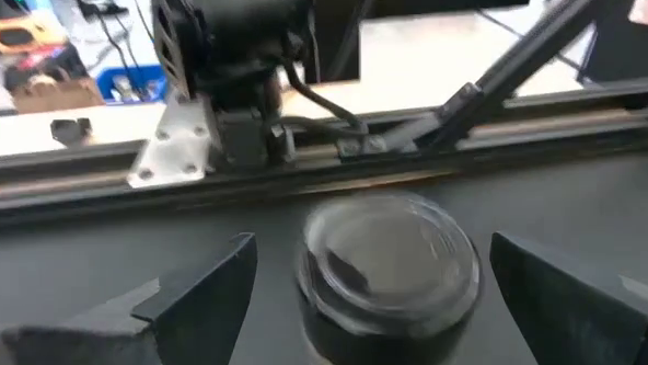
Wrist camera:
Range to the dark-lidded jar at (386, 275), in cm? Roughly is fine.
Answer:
7
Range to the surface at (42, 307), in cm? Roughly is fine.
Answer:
18
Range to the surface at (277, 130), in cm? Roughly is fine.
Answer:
24
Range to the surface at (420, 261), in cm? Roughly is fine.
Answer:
7
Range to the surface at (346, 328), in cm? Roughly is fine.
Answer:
7
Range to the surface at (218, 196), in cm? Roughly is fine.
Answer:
24
